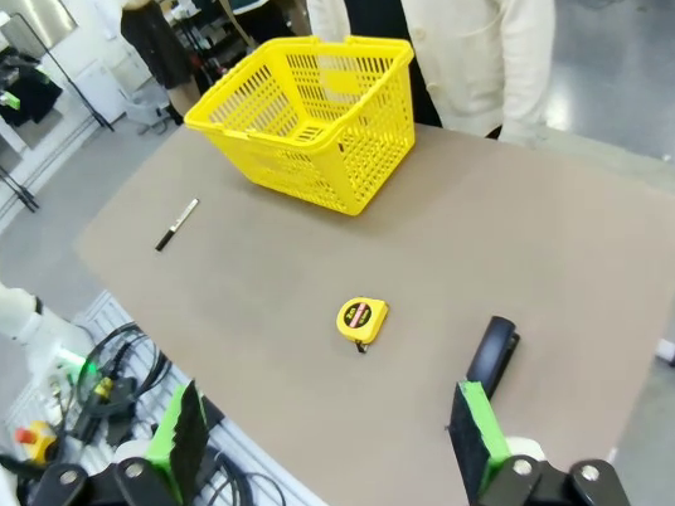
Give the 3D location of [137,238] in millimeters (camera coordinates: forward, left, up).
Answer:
(1061, 491, 36)

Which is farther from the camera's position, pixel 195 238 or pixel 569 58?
pixel 569 58

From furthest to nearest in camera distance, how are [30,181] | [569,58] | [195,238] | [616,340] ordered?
[30,181] → [569,58] → [195,238] → [616,340]

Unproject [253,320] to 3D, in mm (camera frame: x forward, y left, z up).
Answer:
(738, 137, -111)

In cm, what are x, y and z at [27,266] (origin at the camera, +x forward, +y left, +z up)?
(291.3, 233.1, -9.9)

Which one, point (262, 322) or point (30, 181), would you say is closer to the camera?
point (262, 322)

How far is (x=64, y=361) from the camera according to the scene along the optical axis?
2.596 ft

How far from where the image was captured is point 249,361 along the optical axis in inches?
27.22

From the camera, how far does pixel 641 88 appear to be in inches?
68.76

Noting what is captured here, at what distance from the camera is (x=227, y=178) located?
3.397 feet

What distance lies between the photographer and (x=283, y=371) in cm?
65.2

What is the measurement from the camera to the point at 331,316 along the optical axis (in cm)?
66.6

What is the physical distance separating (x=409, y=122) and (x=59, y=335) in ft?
2.562

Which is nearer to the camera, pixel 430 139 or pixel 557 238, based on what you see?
pixel 557 238

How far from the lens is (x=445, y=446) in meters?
0.482

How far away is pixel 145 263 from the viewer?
38.63 inches

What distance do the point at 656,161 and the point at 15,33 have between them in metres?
4.478

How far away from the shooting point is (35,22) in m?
2.996

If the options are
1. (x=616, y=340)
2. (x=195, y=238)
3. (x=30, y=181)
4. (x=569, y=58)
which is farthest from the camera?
(x=30, y=181)

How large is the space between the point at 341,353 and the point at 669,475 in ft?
3.016

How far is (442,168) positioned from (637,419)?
837 millimetres

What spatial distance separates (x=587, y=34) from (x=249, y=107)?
2256mm

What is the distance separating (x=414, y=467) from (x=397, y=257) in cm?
30.7
